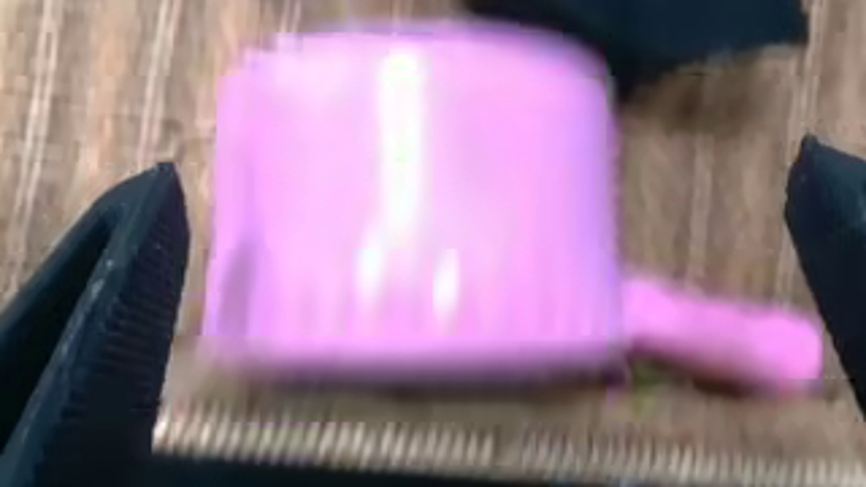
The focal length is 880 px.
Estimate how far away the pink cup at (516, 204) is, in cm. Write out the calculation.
Physical size ≈ 6.1 cm
Endpoints: (511, 381), (521, 29)
Apparent size = √((521 - 511)² + (381 - 29)²) = 352 px
Distance from the camera = focal length · physical size / apparent size = 880 · 6.1 / 352 = 15.2 cm
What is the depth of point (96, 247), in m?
0.108
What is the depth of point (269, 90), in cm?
15.8
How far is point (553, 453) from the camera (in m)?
0.173
